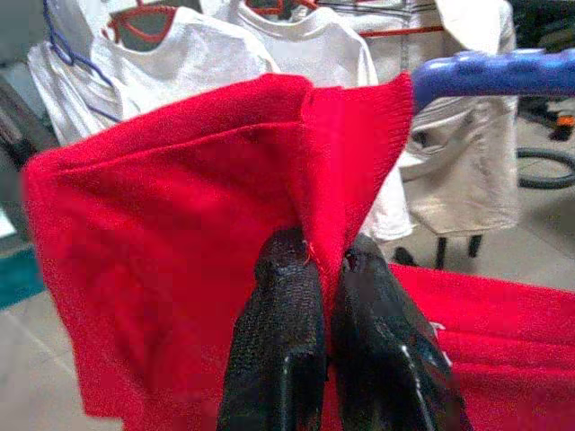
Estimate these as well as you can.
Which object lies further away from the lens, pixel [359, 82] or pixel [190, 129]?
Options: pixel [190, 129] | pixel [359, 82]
pixel [359, 82]
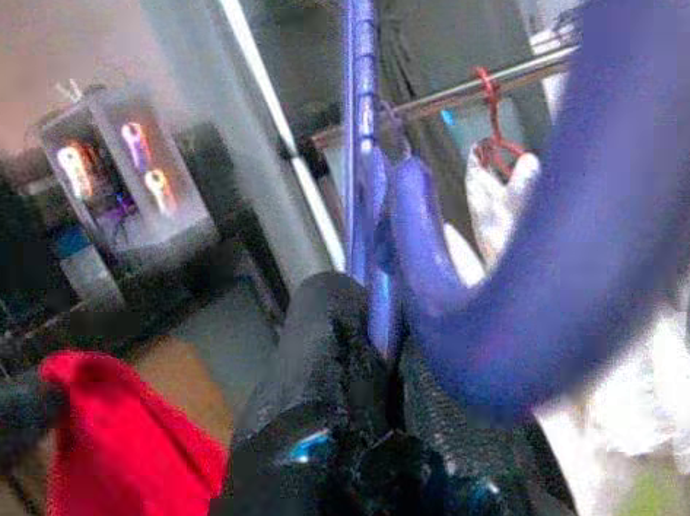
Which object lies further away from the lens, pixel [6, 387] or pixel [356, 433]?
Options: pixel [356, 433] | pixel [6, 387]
pixel [6, 387]
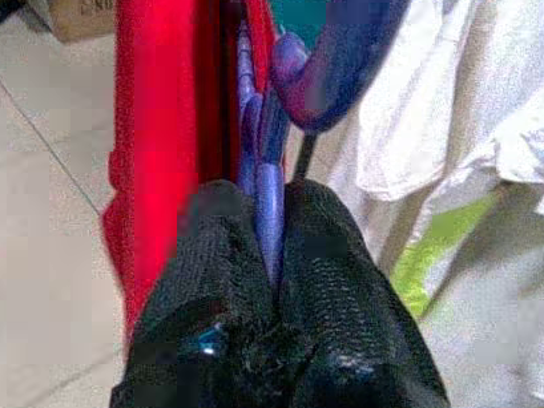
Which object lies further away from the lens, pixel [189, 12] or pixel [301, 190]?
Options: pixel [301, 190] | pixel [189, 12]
pixel [189, 12]
